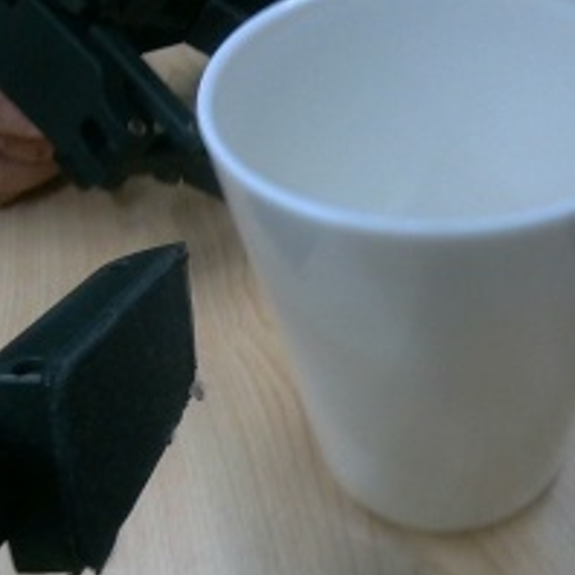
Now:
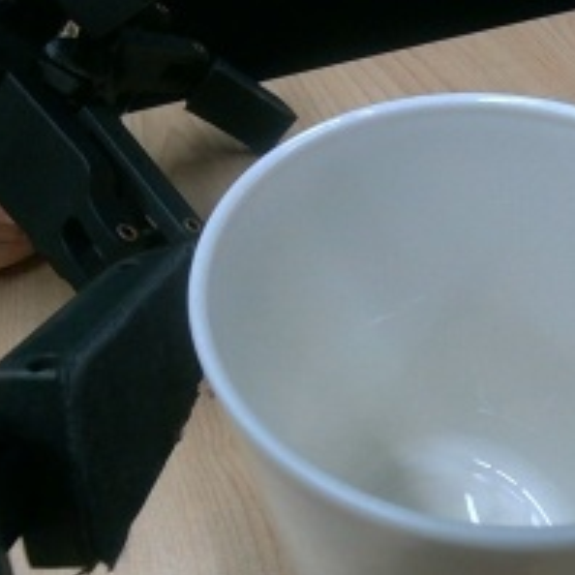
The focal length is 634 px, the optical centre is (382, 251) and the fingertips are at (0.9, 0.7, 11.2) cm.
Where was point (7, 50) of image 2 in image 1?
out of view
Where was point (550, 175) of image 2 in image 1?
[502, 42]
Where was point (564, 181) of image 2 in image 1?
[515, 46]
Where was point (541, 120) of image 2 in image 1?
out of view
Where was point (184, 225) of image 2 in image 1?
[188, 128]
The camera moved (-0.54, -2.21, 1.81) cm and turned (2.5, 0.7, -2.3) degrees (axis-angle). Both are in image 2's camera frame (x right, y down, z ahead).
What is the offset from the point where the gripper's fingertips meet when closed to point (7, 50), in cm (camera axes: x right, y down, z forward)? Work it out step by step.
Same point in image 1: out of view, so can't triangulate
Depth ~ 15.6 cm
Right of the camera = (x - centre x) * depth / focal length = (7 - 382) * 15.6 / 634 = -9.2 cm
Down from the camera = (y - centre y) * depth / focal length = (50 - 251) * 15.6 / 634 = -4.9 cm
Offset = (right, down, depth) - fingertips = (-9.2, -4.9, 15.6) - (0.9, 0.7, 11.2) = (-10.1, -5.6, 4.4) cm
Between the fingers? no
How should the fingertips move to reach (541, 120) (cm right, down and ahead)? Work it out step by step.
Same point in image 1: out of view, so can't triangulate
Depth ~ 9.3 cm
Right of the camera = (x - centre x) * depth / focal length = (541 - 382) * 9.3 / 634 = 2.3 cm
Down from the camera = (y - centre y) * depth / focal length = (120 - 251) * 9.3 / 634 = -1.9 cm
Offset = (right, down, depth) - fingertips = (2.3, -1.9, 9.3) - (0.9, 0.7, 11.2) = (1.4, -2.6, -1.9) cm
Between the fingers? no
